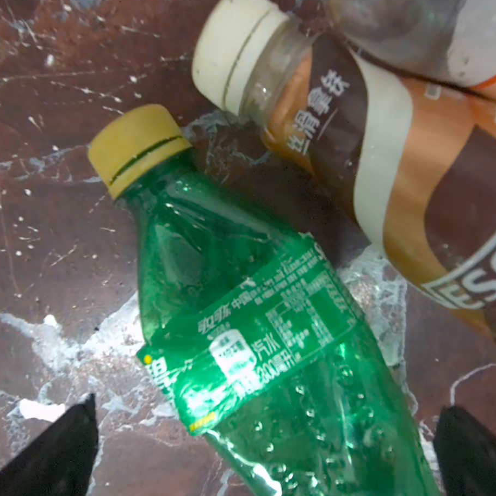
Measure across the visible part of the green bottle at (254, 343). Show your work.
Physical size ≈ 6.4 cm
Endpoints: (170, 400), (342, 285)
Size in the image = √((342 − 170)² + (400 − 285)²) = 207 px
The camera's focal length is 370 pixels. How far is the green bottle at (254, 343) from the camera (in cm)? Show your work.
Distance from the camera = focal length × physical size ÷ size in the image = 370 × 6.4 ÷ 207 = 11.4 cm
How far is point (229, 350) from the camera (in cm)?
11.3
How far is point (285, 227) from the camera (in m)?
0.11
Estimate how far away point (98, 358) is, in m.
0.16
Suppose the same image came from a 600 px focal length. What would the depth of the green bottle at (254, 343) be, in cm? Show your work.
Distance from the camera = focal length × physical size ÷ size in the image = 600 × 6.4 ÷ 207 = 18.6 cm
